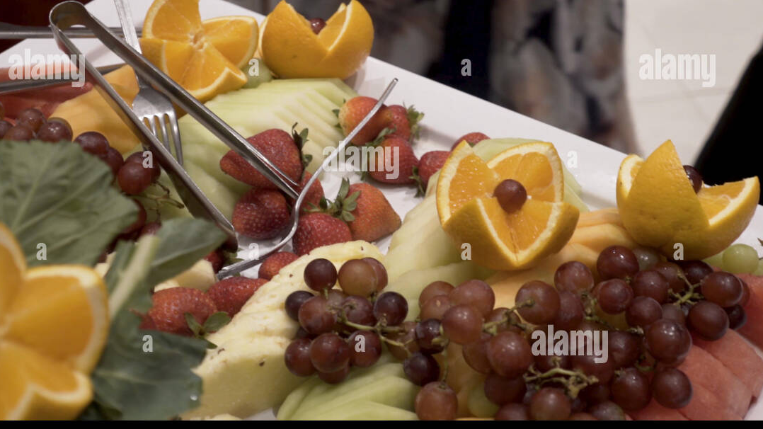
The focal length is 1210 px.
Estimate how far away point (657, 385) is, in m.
0.626
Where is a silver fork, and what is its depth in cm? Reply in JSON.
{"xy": [146, 93], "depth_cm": 79.5}
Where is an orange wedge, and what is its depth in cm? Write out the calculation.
Pixel: (681, 207)
Endpoints: (617, 186), (746, 225)
Size in the image = √((746 − 617)² + (225 − 186)²) = 135 px
True size ≈ 7.5 cm
Distance from the camera = focal length × true size / size in the image = 1210 × 7.5 / 135 = 67.2 cm
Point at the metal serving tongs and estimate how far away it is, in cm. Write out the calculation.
Pixel: (200, 114)
Endpoints: (48, 17), (296, 216)
Size in the image = √((296 − 48)² + (216 − 17)²) = 318 px
True size ≈ 19.8 cm
Distance from the camera = focal length × true size / size in the image = 1210 × 19.8 / 318 = 75.3 cm
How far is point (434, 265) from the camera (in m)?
0.713
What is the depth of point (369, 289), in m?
0.671
